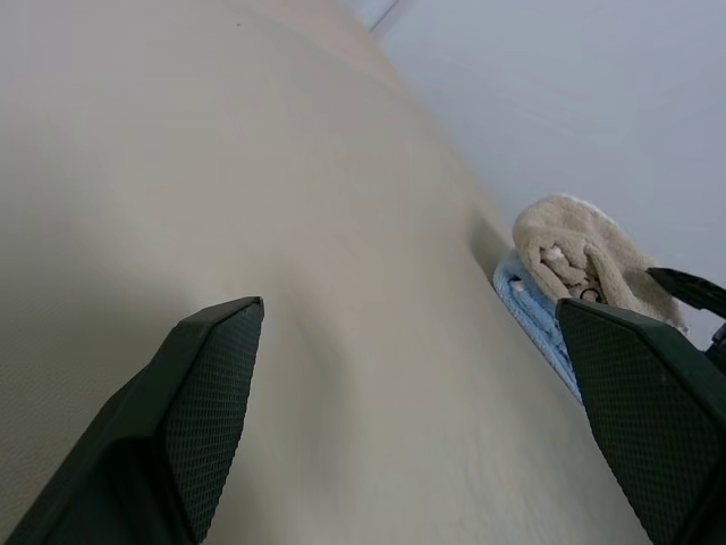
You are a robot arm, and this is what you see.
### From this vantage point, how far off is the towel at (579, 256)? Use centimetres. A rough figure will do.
34 cm.

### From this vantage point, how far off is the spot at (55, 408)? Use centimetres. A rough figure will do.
9 cm.

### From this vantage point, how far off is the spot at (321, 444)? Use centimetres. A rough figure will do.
14 cm.

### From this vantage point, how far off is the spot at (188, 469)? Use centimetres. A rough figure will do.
6 cm.

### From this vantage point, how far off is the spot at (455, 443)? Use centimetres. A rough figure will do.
20 cm.

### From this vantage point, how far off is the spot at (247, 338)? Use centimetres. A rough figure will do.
9 cm.

